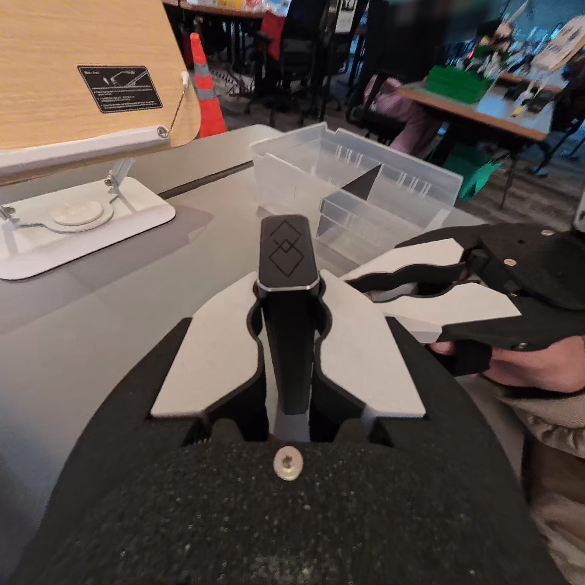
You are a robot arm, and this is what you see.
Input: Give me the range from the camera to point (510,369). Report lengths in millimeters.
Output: I'd say 180 mm.
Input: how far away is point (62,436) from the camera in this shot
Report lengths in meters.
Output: Somewhere near 0.199 m.
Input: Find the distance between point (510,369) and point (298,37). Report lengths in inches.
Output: Around 125.1 in, point to point.
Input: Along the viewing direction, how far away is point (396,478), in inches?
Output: 1.8 in from the camera.
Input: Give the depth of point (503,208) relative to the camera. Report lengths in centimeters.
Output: Roughly 214.0 cm.
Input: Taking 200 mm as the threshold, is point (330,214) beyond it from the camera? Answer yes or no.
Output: yes
